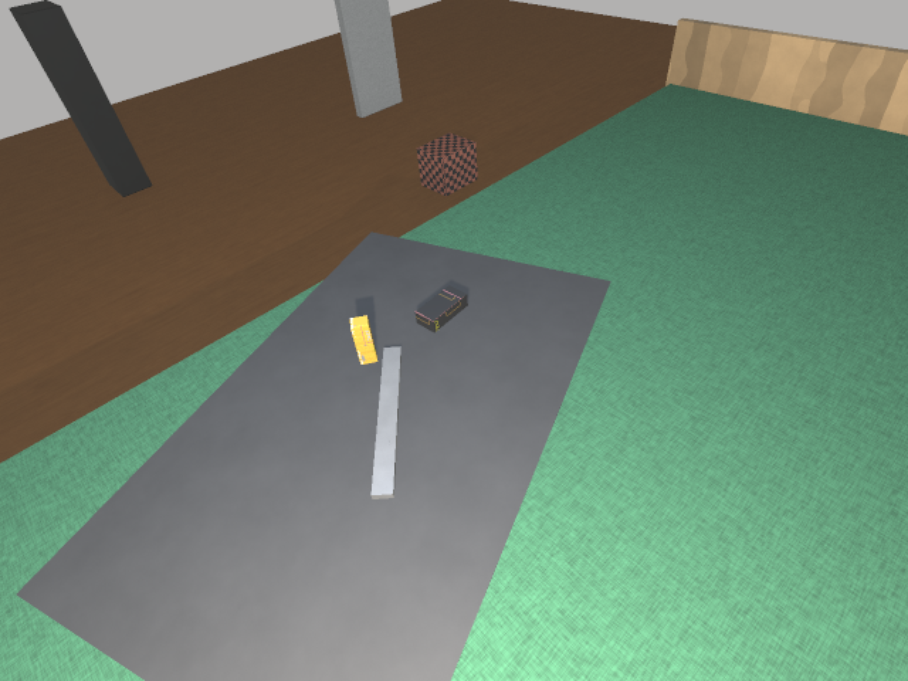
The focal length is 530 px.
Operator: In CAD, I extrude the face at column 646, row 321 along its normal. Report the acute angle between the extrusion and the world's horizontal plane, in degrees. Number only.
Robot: 90
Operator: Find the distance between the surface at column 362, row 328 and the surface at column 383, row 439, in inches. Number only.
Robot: 5.7
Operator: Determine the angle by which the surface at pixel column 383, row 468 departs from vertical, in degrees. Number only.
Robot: 90
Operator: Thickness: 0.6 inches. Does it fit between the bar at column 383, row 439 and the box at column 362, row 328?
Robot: no
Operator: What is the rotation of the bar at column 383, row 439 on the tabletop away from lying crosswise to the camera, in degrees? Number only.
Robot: 88
